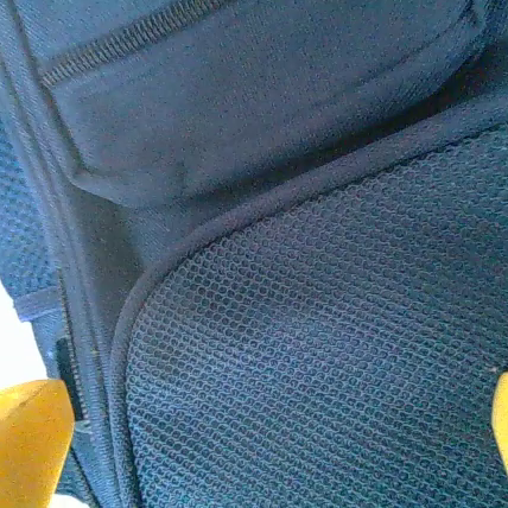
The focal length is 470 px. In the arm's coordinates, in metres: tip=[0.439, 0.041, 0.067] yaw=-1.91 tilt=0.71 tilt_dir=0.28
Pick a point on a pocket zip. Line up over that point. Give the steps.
Pocket zip: pixel (165, 21)
Where the gripper would land: (297, 391)
Offset right in the image ~ -0.030 m
Offset up in the image ~ 0.087 m
Image right, in the arm's axes = (cos(yaw), sin(yaw)) = (cos(-1.91), sin(-1.91)) = (-0.333, -0.943)
Image up, in the arm's axes = (-sin(yaw), cos(yaw)) = (0.943, -0.333)
Move = offset right * image right + offset up * image up = -0.030 * (-0.333, -0.943) + 0.087 * (0.943, -0.333) = (0.092, -0.001) m
New position = tip + move = (0.439, 0.041) + (0.092, -0.001) = (0.531, 0.040) m
Distance to move = sqrt(0.092**2 + (-0.001)**2) = 0.092 m
Already lined up (within 0.02 m)? 0.092 >= 0.02, so no
